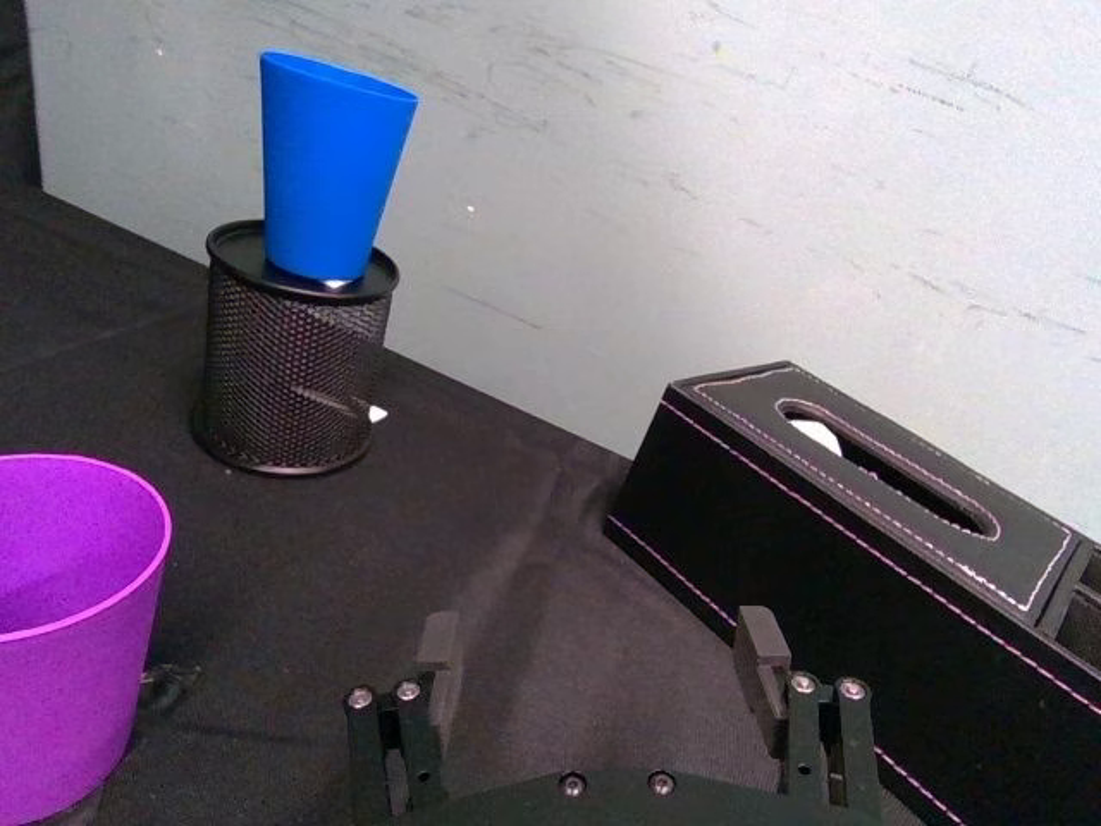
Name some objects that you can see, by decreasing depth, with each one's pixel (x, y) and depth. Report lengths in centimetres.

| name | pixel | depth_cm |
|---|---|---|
| black mesh pen holder | [293, 365] | 29.6 |
| blue cup | [334, 138] | 25.9 |
| black leather tissue box | [971, 615] | 24.4 |
| purple cup | [85, 542] | 18.8 |

